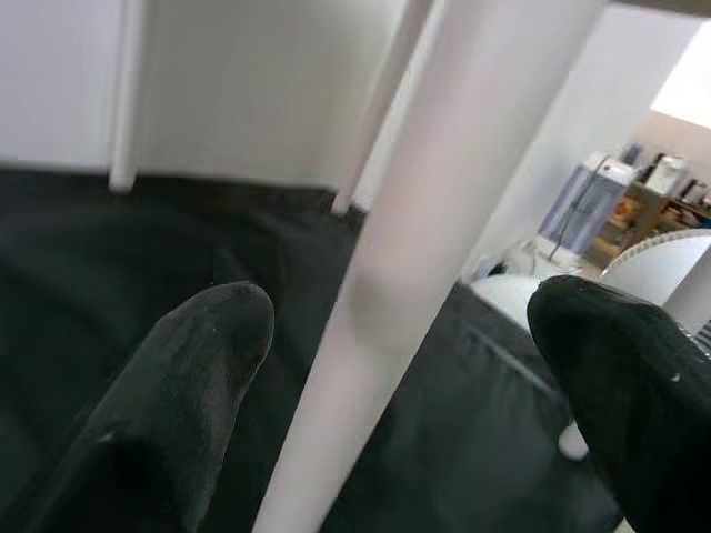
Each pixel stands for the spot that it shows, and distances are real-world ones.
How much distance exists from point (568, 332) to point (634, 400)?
0.066 feet

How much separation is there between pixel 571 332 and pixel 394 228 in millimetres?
45

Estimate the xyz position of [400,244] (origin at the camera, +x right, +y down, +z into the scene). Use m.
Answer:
(0.010, -0.005, 0.108)

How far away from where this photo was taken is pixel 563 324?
85mm

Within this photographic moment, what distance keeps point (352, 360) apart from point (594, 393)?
6.3cm

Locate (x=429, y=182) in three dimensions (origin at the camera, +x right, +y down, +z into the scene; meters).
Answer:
(0.015, -0.018, 0.099)

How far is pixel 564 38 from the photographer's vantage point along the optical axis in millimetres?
84

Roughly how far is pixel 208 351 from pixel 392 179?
5.8 centimetres

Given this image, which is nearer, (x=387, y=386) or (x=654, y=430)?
(x=654, y=430)

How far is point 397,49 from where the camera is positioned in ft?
1.779

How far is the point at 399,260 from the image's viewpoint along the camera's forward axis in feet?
0.360

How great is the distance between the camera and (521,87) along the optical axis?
0.286 feet

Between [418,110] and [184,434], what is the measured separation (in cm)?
7.6

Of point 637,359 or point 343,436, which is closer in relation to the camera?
point 637,359

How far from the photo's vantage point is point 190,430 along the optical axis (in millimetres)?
62

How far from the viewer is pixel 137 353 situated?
0.067 meters

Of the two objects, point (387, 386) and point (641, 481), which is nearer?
point (641, 481)

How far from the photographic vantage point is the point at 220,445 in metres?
0.072

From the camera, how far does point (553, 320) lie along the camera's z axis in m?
0.088

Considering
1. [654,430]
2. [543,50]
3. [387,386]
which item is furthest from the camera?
[387,386]

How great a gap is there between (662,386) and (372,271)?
67 millimetres

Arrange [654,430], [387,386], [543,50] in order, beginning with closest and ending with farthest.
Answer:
[654,430]
[543,50]
[387,386]

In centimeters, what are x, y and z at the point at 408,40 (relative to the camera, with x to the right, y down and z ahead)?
(5.7, -26.8, 53.1)
